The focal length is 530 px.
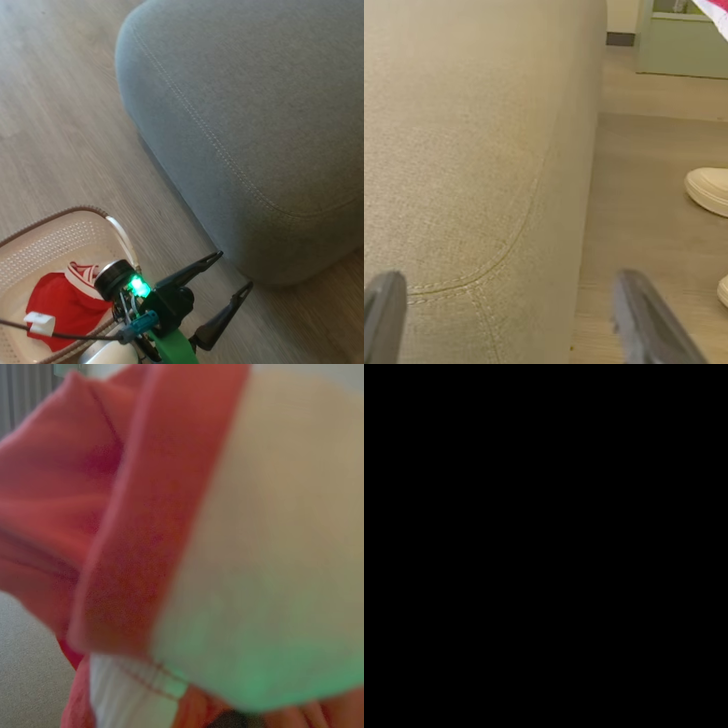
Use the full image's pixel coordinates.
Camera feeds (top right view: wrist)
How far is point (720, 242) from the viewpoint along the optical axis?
94.7 cm

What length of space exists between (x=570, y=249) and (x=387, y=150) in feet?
0.56

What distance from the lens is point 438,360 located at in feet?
1.03

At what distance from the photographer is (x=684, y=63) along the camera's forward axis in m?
1.61

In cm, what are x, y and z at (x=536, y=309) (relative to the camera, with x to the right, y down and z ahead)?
(-0.7, 8.9, 36.0)

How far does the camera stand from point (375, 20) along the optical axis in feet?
2.01

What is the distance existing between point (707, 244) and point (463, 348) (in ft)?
2.31

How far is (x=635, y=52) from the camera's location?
1.62 meters

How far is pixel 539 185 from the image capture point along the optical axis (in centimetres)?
41.9

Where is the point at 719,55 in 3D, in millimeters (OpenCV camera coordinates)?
(499, -364, 1584)

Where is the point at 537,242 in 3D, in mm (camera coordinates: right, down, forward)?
(-7, 45, 385)

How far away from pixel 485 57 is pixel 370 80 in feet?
0.41

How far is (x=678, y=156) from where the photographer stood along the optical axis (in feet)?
3.95

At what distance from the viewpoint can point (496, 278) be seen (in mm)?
337

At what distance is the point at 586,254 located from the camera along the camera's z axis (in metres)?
0.89
